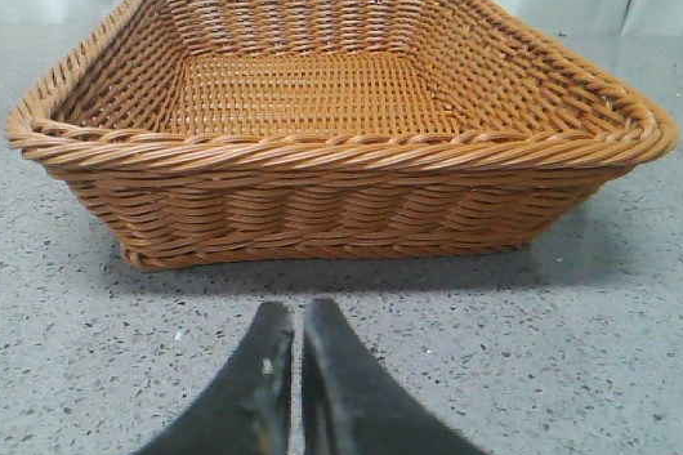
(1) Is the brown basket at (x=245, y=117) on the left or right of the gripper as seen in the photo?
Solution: left
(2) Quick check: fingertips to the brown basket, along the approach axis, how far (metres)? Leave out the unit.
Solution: 0.276
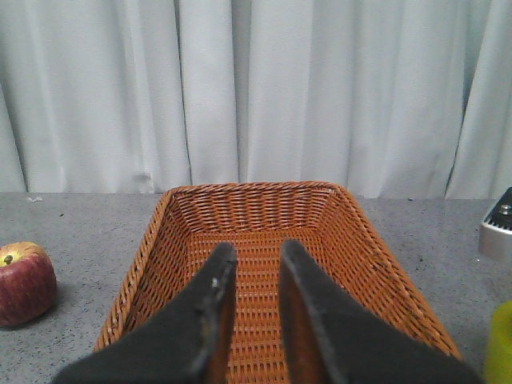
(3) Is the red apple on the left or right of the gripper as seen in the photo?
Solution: left
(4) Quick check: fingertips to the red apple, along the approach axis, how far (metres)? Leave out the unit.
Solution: 0.212
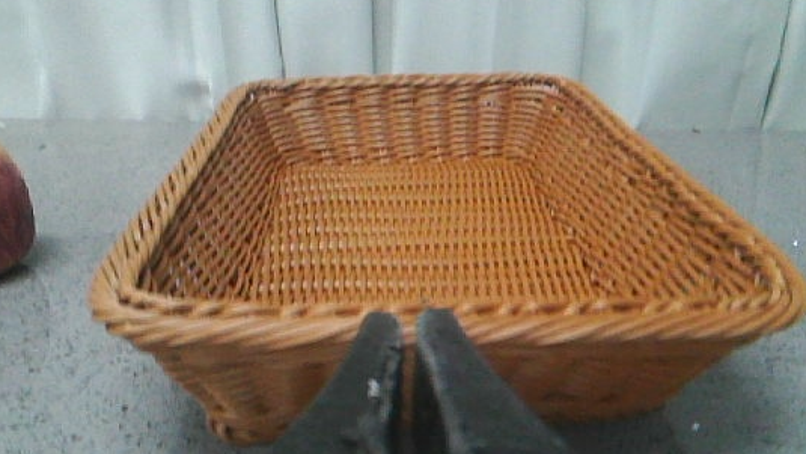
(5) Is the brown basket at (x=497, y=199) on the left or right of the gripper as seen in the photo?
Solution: right
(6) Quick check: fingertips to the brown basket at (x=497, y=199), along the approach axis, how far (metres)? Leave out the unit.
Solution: 0.334
